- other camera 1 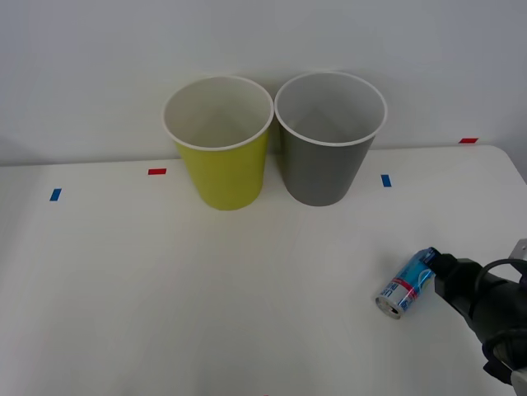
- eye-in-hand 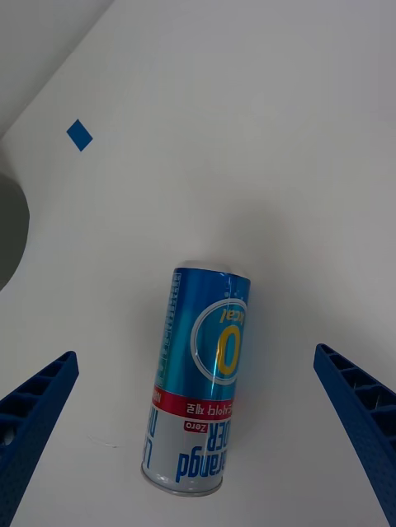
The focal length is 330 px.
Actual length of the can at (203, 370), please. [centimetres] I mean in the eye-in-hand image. 12.8
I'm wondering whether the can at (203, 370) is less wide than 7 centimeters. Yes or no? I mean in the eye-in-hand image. Yes.
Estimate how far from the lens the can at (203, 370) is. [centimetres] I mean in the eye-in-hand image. 18.8
